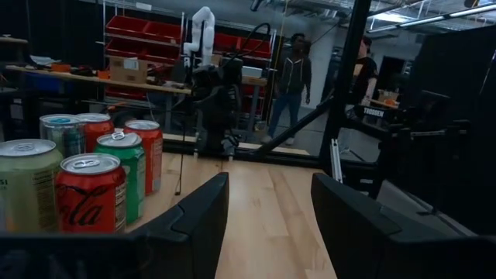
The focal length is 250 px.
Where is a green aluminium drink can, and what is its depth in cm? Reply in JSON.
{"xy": [119, 144], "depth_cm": 32.0}
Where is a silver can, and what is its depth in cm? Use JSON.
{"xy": [60, 126], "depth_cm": 33.2}
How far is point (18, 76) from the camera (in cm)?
247.6
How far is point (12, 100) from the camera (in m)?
2.299
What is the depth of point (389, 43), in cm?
492.2
